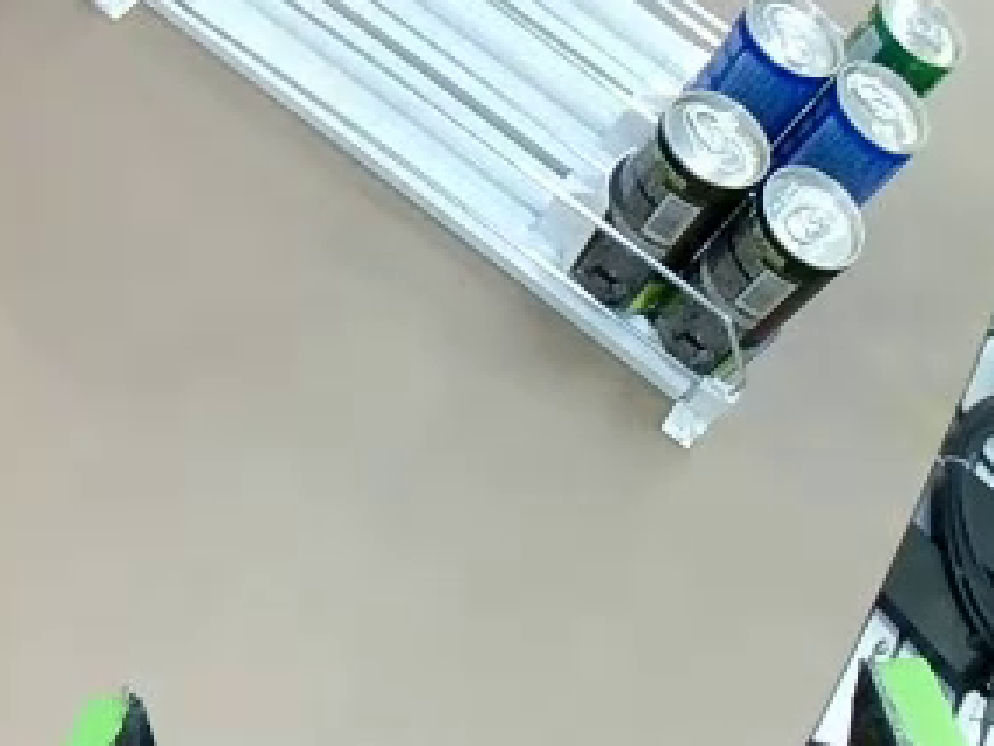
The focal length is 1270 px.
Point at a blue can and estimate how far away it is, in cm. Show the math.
Pixel: (778, 54)
Endpoints: (729, 29), (817, 93)
Apparent size = sqrt((817 - 729)^2 + (93 - 29)^2) = 109 px
Physical size: about 5.0 cm
Depth = focal length * physical size / apparent size = 1270 * 5.0 / 109 = 58.3 cm
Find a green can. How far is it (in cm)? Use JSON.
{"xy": [904, 36], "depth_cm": 58.1}
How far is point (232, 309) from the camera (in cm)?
56.9
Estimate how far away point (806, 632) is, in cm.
58.4
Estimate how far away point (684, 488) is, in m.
0.599
